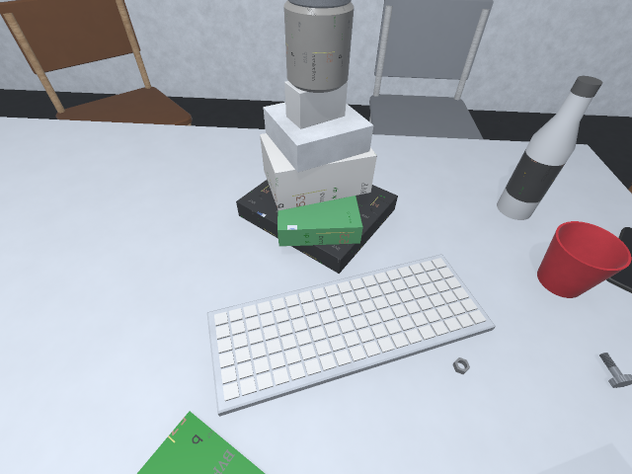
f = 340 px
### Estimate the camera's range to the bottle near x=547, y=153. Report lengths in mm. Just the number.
510

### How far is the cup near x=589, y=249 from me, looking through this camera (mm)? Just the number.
493

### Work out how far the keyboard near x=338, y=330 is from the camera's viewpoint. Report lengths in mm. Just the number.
432

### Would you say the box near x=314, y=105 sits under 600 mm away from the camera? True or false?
true

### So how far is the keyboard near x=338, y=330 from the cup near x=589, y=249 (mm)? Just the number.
386

